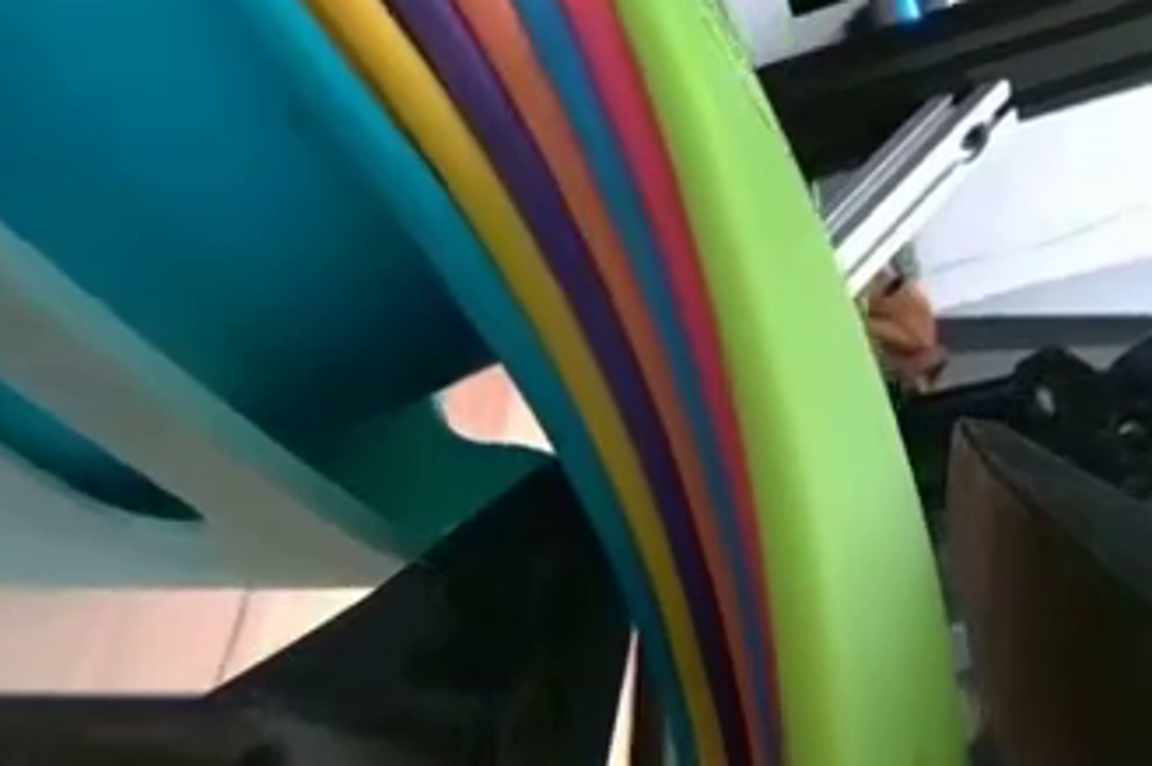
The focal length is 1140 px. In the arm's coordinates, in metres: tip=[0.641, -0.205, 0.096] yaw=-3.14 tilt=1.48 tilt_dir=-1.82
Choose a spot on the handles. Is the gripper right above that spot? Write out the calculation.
Handles: pixel (600, 257)
Spot straight below the gripper: (96, 648)
Offset right in the picture ≈ -0.037 m (measured parallel to the ground, though from here the point appears right of the landing spot)
Offset up in the picture ≈ -0.013 m (measured parallel to the ground, though from here the point appears above the landing spot)
Picture right, in the arm's axes = (cos(yaw), sin(yaw)) = (cos(-3.14), sin(-3.14)) = (-1.000, -0.002)
Picture up, in the arm's axes = (-sin(yaw), cos(yaw)) = (0.002, -1.000)
Move = offset right × picture right + offset up × picture up = -0.037 × (-1.000, -0.002) + (-0.013) × (0.002, -1.000) = (0.037, 0.013) m
New position = tip + move = (0.641, -0.205) + (0.037, 0.013) = (0.678, -0.192) m
Length of the move = √(0.037² + 0.013²) = 0.039 m
Lined up (within 0.02 m)? 0.039 ≥ 0.02, so no
